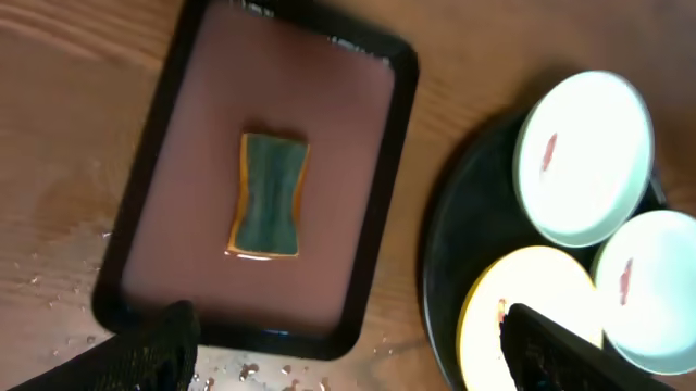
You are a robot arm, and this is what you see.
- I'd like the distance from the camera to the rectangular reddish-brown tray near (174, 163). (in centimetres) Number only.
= 27.1
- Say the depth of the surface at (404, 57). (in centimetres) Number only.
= 33.0
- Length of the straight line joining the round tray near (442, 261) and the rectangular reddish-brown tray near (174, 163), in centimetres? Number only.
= 25.4
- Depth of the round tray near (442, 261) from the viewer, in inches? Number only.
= 13.6
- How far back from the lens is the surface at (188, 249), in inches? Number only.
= 10.7
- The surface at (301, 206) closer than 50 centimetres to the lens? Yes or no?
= Yes
